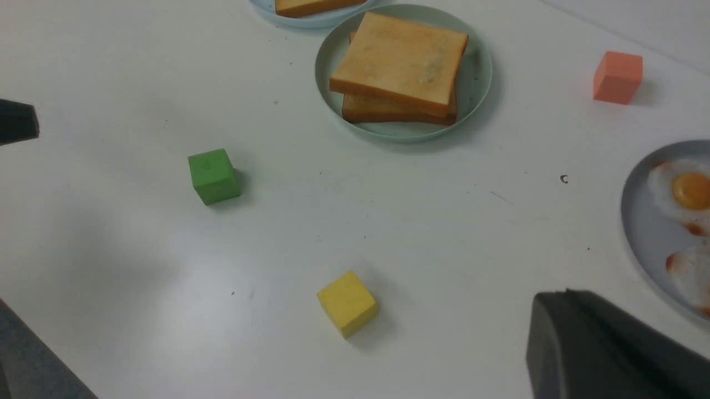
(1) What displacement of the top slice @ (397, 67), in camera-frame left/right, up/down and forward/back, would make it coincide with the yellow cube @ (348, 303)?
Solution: left: 0.05 m; down: 0.21 m; back: 0.10 m
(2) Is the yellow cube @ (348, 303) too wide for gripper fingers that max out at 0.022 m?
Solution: yes
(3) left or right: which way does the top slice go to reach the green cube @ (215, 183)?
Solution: left
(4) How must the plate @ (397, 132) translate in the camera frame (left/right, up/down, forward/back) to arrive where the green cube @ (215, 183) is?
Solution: left: 0.17 m; down: 0.06 m; back: 0.05 m
